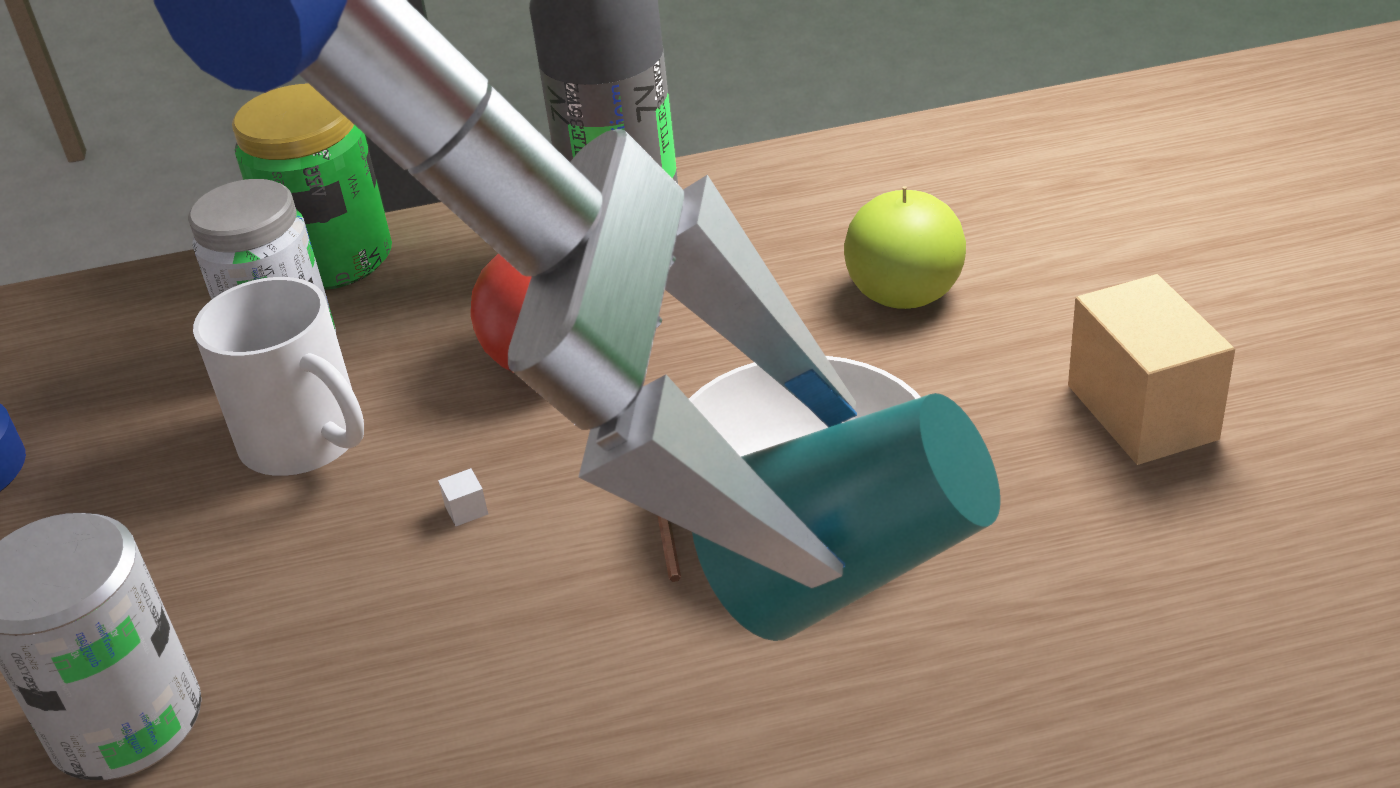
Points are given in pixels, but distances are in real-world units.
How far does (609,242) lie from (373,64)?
0.102 metres

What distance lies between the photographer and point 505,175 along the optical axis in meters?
0.508

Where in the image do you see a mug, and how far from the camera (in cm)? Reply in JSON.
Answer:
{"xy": [282, 379], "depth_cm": 84.0}

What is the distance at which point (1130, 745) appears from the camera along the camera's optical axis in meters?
0.687

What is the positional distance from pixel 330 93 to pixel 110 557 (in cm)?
29.0

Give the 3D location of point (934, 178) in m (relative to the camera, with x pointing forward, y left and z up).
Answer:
(1.068, -0.163, 0.150)

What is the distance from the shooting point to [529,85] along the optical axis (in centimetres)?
307.6

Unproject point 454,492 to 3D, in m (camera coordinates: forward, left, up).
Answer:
(0.828, 0.133, -0.053)

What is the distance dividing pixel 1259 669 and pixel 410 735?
39.9 centimetres

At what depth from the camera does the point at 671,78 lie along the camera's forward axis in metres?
3.047

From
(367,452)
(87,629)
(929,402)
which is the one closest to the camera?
(929,402)

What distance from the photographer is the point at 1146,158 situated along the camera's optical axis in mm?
1064

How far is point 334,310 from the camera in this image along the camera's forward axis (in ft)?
3.299

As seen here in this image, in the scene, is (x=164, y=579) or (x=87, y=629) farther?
(x=164, y=579)

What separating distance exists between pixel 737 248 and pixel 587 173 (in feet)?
0.237

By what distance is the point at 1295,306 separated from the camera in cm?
92.2

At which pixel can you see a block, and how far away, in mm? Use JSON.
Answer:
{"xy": [463, 497], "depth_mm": 826}

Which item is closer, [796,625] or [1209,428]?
[796,625]

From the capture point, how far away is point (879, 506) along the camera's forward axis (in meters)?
0.585
